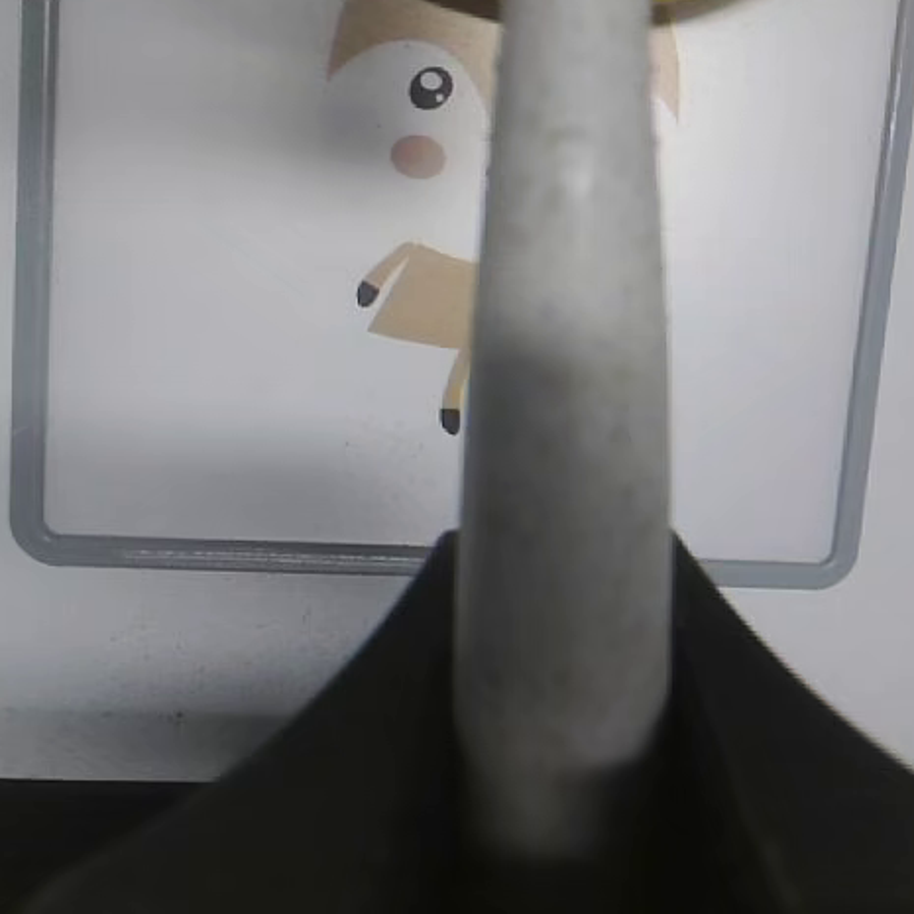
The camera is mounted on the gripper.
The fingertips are 14.1 cm off the work surface.
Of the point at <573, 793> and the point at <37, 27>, the point at <573, 793> is higher.
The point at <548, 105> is 17.7 cm above the work surface.
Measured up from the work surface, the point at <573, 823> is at 18.5 cm.
